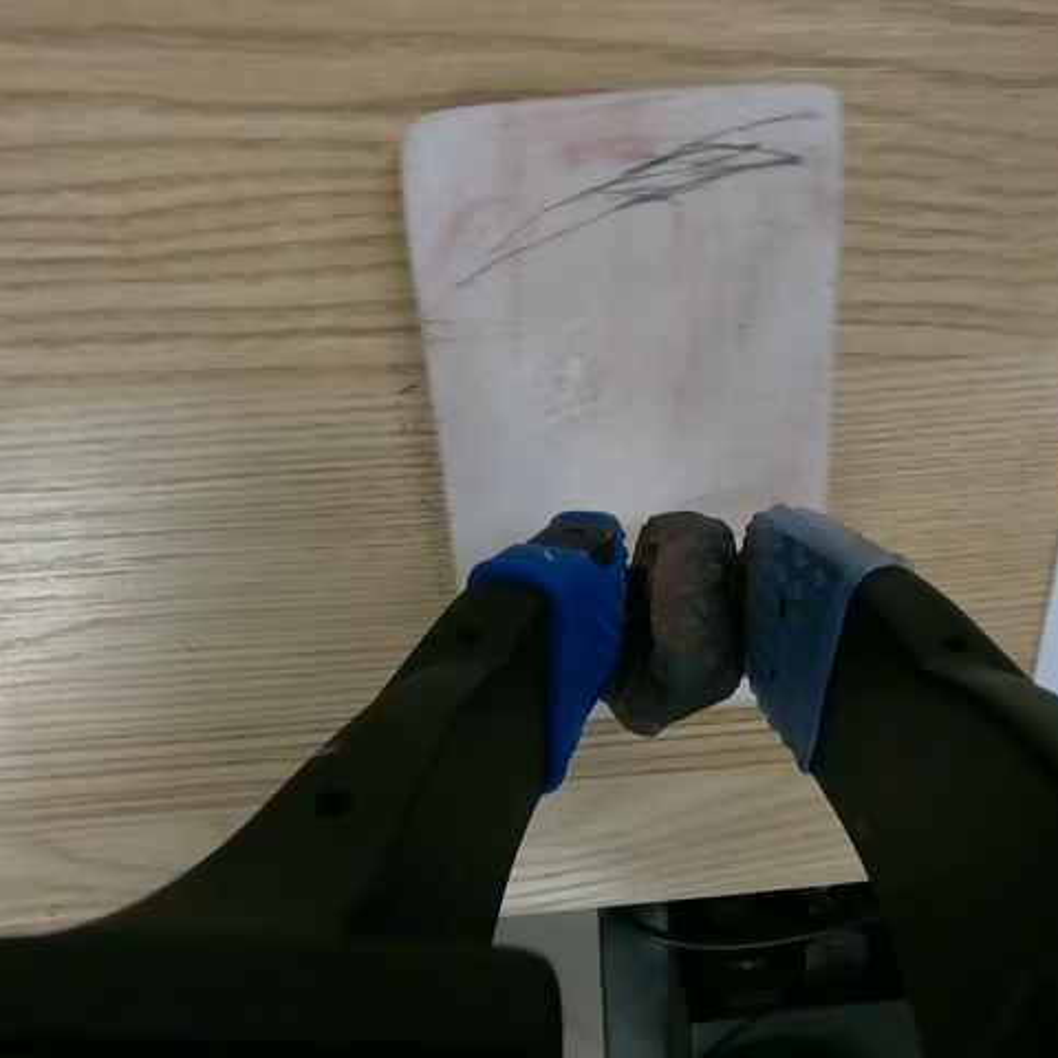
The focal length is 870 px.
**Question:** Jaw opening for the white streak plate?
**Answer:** Approximately 57 mm.

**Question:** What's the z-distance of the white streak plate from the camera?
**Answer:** That's 121 mm.

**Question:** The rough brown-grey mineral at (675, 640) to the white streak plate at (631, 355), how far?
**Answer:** Somewhere around 41 mm.

